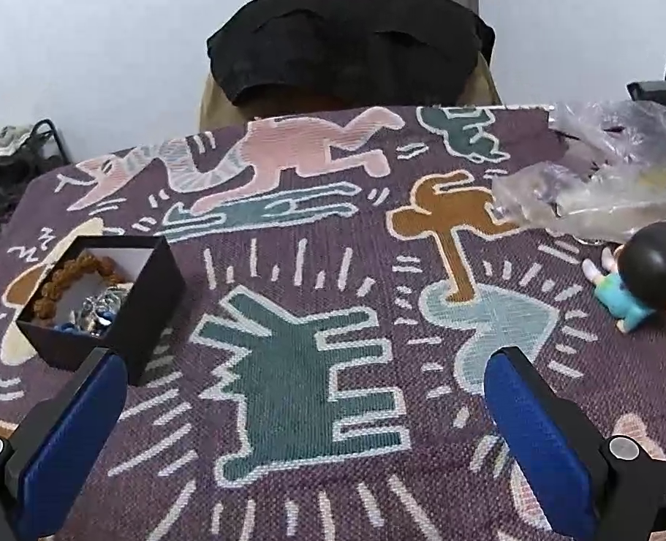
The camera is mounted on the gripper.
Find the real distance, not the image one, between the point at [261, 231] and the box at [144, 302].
about 6.0 inches
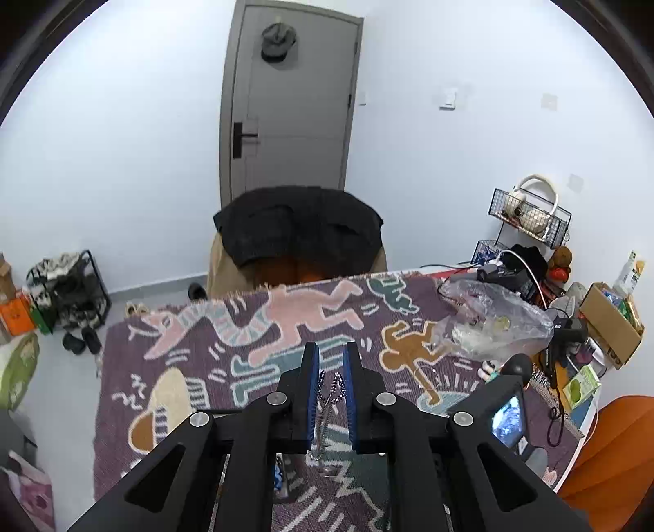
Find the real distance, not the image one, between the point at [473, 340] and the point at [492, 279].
about 6.9 inches
